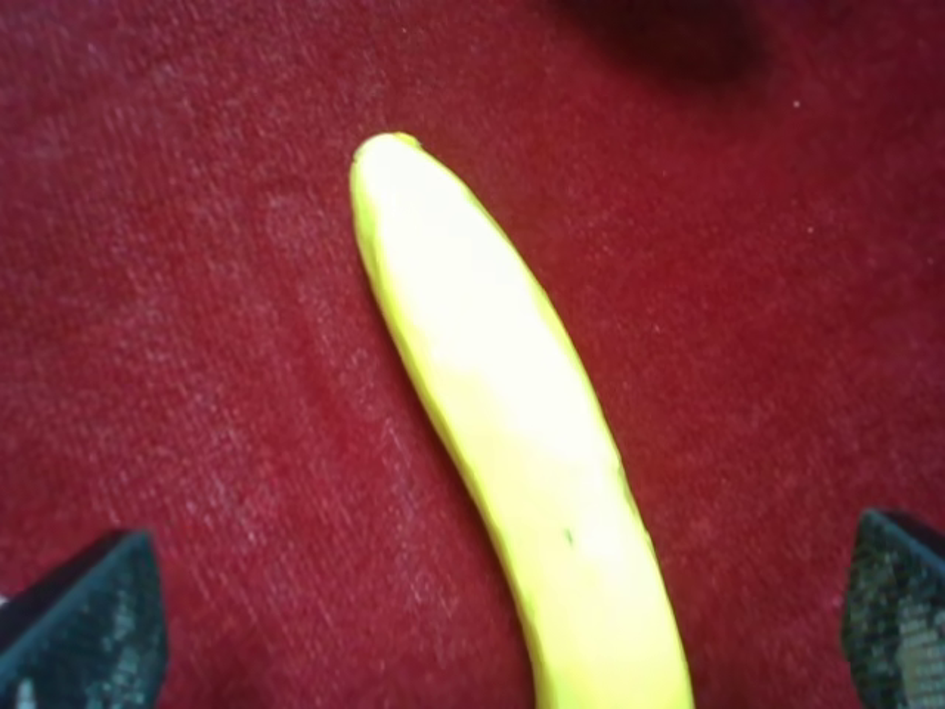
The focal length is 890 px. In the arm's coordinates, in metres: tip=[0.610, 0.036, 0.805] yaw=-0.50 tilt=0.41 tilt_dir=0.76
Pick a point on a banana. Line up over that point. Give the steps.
Banana: pixel (502, 429)
Going straight down, the gripper lands at: (440, 492)
Offset right in the picture ≈ 0.009 m
Offset up in the picture ≈ 0.017 m
Picture right, in the arm's axes = (cos(yaw), sin(yaw)) = (cos(-0.50), sin(-0.50)) = (0.878, -0.479)
Picture up, in the arm's axes = (-sin(yaw), cos(yaw)) = (0.479, 0.878)
Move = offset right · picture right + offset up · picture up = 0.009 · (0.878, -0.479) + 0.017 · (0.479, 0.878) = (0.016, 0.011) m
New position = tip + move = (0.610, 0.036) + (0.016, 0.011) = (0.626, 0.047) m
Distance to move = √(0.016² + 0.011²) = 0.019 m
Already lined up (within 0.02 m)? 0.019 < 0.02, so yes
